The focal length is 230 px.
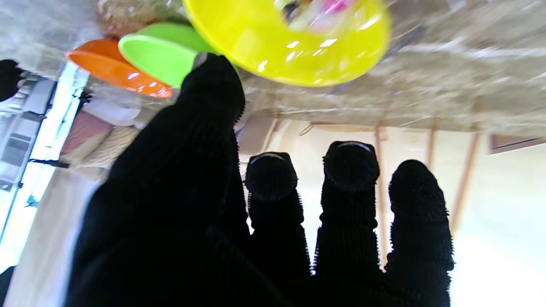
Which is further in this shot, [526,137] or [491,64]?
[526,137]

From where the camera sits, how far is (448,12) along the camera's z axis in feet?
0.58

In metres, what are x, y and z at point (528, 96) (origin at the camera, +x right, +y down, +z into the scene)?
(0.291, -0.071, 0.263)

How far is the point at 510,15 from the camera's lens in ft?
0.55

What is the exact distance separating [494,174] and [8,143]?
2.65m

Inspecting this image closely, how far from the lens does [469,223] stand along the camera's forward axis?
15.81 inches

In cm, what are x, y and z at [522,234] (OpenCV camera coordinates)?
(39.9, 12.5, 36.9)

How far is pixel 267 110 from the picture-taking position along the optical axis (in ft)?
1.78

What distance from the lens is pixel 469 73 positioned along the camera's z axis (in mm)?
251

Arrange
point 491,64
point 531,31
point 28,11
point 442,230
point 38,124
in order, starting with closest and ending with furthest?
point 442,230 → point 531,31 → point 491,64 → point 28,11 → point 38,124

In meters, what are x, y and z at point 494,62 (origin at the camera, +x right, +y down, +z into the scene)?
(0.213, -0.092, 0.223)

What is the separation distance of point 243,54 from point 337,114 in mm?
299

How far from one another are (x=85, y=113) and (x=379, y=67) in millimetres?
1077

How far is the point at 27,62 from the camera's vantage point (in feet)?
1.91

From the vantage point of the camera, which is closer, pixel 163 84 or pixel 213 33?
pixel 213 33

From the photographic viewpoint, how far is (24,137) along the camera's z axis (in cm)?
162.8

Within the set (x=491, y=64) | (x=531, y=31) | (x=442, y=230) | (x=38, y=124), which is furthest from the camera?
(x=38, y=124)

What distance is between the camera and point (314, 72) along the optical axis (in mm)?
229

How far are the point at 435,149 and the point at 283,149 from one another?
1.037ft

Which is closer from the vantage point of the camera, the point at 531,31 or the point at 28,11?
the point at 531,31

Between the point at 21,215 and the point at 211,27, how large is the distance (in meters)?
2.31

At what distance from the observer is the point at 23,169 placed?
1.57 m

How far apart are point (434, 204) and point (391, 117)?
0.39m
